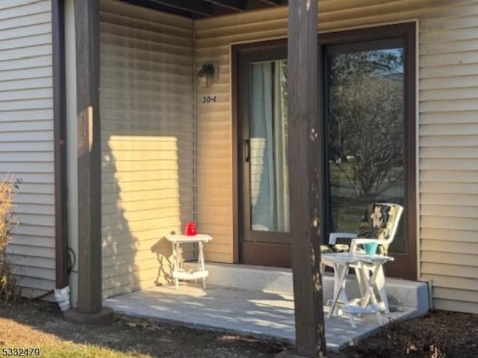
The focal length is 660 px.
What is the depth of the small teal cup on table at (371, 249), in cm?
475.0
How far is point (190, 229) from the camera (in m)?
5.914
